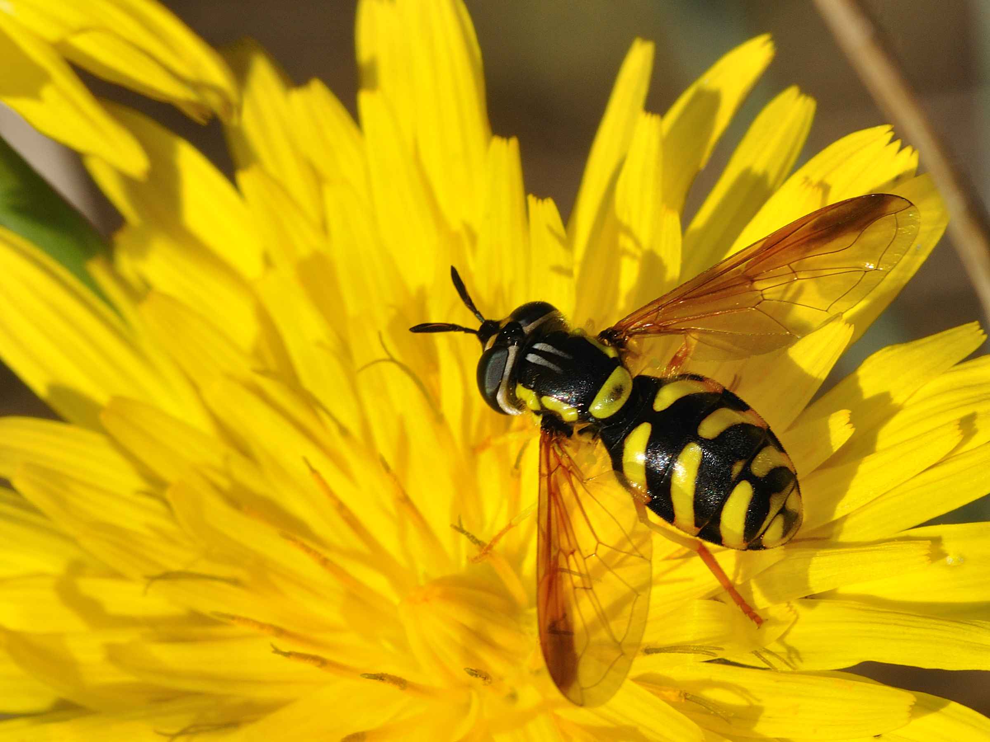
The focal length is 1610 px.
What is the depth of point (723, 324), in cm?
5.5
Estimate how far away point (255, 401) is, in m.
0.055
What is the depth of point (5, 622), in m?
0.053
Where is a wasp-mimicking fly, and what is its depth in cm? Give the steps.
Pixel: (669, 423)
Endpoints: (543, 649), (875, 194)
Apparent size = sqrt((875 - 543)**2 + (649 - 194)**2) = 563 px
Real size ~ 1.9 cm
Depth = focal length * real size / apparent size = 1610 * 1.9 / 563 = 5.4 cm
